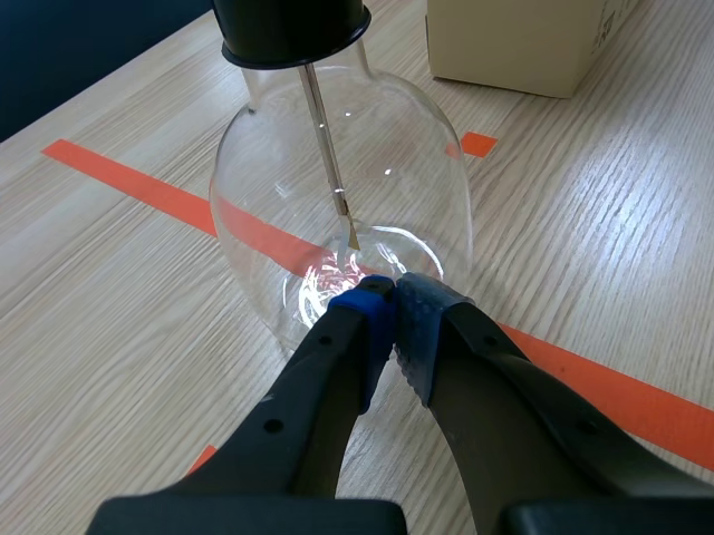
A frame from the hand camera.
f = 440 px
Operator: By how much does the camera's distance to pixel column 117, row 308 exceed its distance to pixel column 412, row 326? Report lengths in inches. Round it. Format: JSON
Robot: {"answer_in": 4}
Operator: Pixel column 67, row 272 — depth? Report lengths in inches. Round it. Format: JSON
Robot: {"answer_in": 10}
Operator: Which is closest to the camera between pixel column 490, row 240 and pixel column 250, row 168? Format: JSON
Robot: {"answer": "pixel column 250, row 168"}
